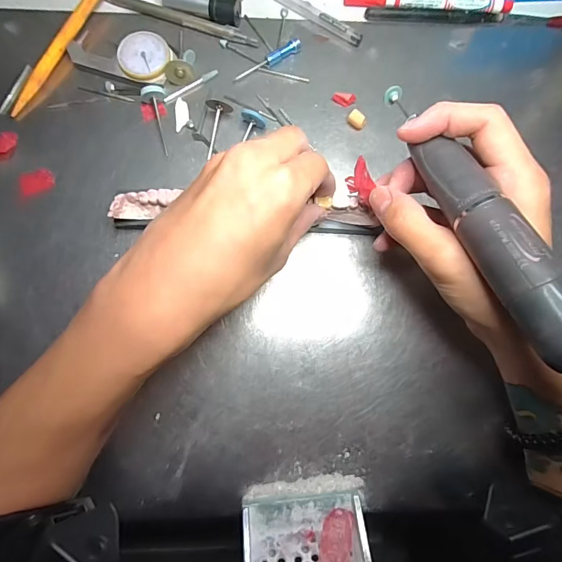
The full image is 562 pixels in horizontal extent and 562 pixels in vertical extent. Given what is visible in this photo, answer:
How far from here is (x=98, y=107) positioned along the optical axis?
0.935 ft

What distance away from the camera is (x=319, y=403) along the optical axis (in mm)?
258

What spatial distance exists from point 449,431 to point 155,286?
0.218 metres

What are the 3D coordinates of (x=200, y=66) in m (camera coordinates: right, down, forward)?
(-0.061, -0.164, 0.293)

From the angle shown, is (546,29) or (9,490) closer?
(9,490)

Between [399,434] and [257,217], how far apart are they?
0.183 meters

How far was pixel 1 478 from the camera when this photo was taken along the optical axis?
0.177 meters

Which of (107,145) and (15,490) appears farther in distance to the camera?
(107,145)

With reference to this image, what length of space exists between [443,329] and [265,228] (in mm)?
166

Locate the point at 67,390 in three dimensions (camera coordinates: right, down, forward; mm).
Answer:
(-94, 49, 173)

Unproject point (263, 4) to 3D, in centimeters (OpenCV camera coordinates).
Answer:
(-1.4, -22.2, 30.5)

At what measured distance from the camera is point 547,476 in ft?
0.702

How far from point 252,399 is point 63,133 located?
233 millimetres

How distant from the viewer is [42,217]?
0.271 meters

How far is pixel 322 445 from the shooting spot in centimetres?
25.5

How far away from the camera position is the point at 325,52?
0.990ft

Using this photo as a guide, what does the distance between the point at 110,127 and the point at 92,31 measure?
8.3 centimetres

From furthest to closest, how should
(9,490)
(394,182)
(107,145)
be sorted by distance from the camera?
(107,145) > (394,182) > (9,490)

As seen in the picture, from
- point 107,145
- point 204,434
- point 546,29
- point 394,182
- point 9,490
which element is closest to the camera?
point 9,490

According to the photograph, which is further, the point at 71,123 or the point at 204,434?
the point at 71,123

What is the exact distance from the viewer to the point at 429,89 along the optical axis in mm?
295

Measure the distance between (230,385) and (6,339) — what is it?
0.493 feet

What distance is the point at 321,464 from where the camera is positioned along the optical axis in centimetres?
25.4
